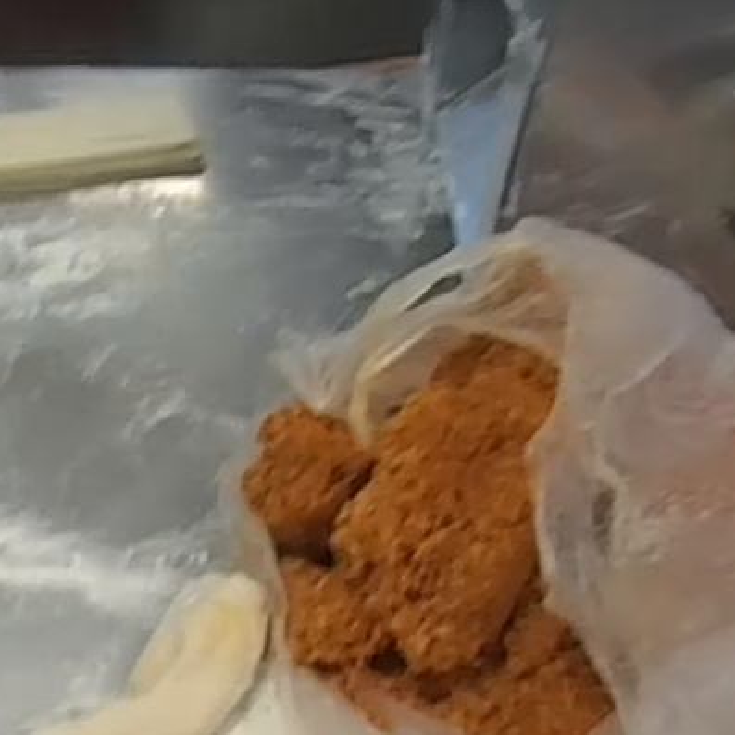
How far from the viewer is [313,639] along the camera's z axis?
60.8cm

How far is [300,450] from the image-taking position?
2.103ft

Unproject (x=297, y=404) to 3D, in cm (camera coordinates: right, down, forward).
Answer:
(-4.3, 2.2, 64.7)

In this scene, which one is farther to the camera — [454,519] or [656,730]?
[454,519]

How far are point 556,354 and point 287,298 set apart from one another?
1.491 feet

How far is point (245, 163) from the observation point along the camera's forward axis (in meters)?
1.054

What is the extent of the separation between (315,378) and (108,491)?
0.610ft

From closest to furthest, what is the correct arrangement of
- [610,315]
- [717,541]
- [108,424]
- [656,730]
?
[656,730] → [717,541] → [610,315] → [108,424]

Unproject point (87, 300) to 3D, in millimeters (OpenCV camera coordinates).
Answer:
(-231, -55, 871)

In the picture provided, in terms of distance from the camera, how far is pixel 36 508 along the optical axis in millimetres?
701

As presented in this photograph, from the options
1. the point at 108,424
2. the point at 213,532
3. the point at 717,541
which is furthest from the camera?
the point at 108,424

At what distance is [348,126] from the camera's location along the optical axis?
1108 mm

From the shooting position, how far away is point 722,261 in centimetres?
77.0

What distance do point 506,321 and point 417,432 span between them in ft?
0.244

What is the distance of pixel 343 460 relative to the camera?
627 millimetres

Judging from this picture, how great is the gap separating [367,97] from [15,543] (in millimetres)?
681

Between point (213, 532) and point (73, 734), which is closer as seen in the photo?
point (73, 734)

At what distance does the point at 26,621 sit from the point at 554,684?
1.014 ft

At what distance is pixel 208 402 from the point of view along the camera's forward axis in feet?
3.195

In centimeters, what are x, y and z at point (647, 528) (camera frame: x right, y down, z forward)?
(13.7, 8.1, 56.1)

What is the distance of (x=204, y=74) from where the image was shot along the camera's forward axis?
1.233 metres

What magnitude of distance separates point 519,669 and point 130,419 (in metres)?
0.332

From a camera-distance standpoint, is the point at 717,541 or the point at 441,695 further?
the point at 441,695
